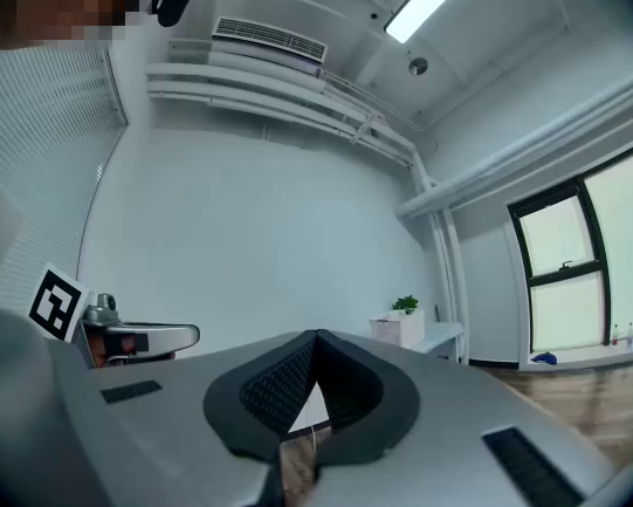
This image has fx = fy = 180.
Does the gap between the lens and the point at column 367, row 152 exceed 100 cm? Yes.
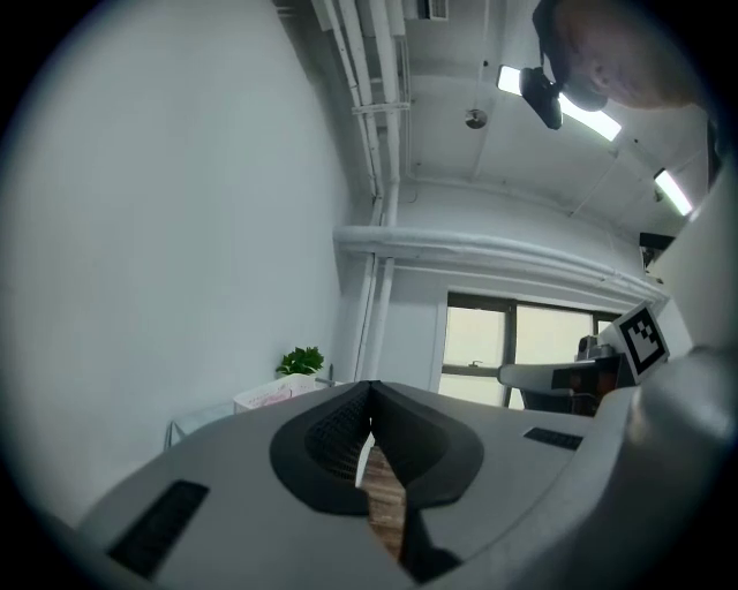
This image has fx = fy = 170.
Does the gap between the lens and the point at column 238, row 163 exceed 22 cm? Yes.
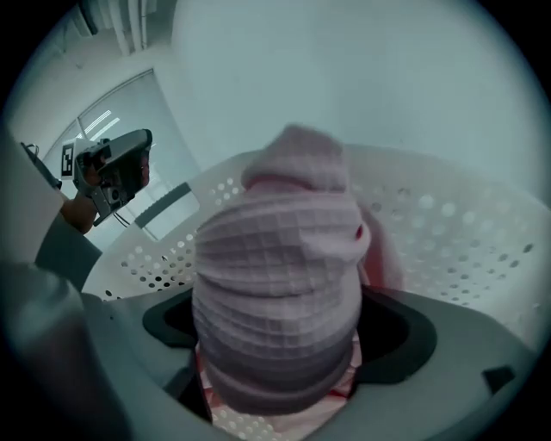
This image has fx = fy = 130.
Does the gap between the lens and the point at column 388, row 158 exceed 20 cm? Yes.
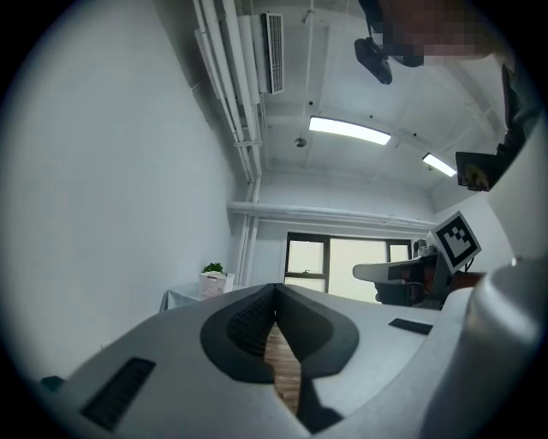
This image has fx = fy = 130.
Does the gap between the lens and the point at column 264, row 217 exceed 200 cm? Yes.
